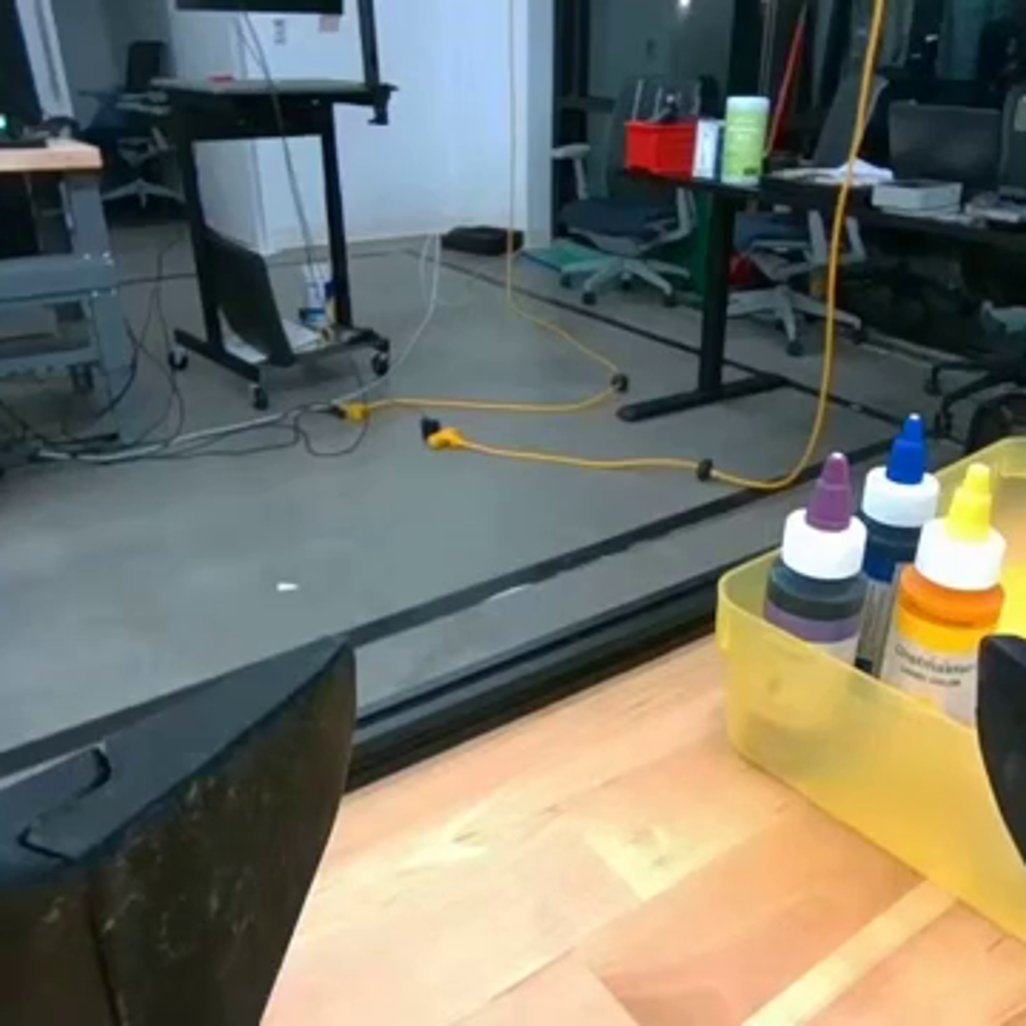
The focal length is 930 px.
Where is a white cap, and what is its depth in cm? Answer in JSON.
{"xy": [822, 554], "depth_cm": 30.9}
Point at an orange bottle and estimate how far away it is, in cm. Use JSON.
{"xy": [950, 597], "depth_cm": 30.2}
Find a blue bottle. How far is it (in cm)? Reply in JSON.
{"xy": [899, 511], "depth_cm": 34.3}
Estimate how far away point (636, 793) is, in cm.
33.6
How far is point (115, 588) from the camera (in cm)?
203.1
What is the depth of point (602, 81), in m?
4.102
